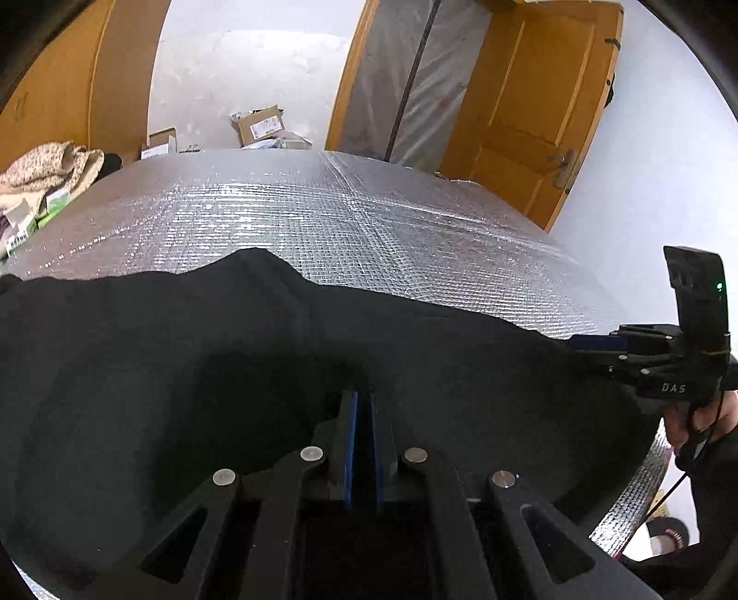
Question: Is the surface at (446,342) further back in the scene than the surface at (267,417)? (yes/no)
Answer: yes

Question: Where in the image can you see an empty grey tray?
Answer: There isn't an empty grey tray in this view.

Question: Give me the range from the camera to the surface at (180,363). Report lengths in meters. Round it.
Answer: 0.11 meters from the camera.

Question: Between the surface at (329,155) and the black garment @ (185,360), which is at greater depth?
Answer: I'd go with the surface at (329,155).

